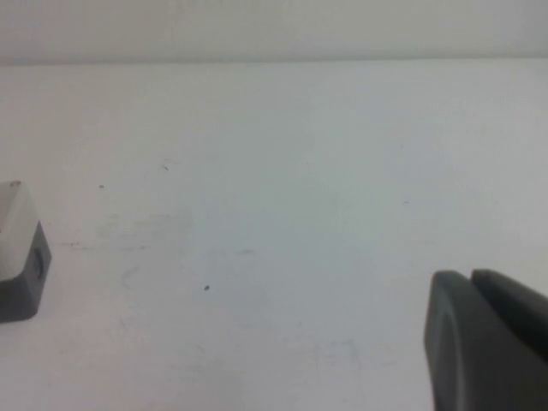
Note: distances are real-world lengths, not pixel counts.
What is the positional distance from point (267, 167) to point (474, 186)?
0.587 feet

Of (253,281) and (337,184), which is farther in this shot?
(337,184)

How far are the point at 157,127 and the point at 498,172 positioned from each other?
33.9 centimetres

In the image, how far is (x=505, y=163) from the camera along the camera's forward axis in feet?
1.521

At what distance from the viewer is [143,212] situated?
42.2 cm

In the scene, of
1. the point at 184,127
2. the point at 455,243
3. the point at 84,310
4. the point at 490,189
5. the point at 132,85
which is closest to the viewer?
the point at 84,310

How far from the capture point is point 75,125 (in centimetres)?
56.7

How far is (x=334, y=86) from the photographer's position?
25.00 inches

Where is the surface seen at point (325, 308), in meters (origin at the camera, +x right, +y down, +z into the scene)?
(0.037, 0.061, 0.324)

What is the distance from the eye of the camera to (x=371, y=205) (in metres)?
0.417

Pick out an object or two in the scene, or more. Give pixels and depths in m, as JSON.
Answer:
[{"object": "box", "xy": [19, 257], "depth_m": 0.311}]

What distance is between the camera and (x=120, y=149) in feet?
1.694

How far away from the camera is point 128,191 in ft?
1.477

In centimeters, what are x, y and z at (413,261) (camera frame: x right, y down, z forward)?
(10.1, 3.5, 35.8)

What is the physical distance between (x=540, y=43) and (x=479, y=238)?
0.468 meters

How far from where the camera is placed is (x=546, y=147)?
1.593 feet

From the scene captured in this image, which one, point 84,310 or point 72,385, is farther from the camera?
point 84,310

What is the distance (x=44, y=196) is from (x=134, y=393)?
0.234m
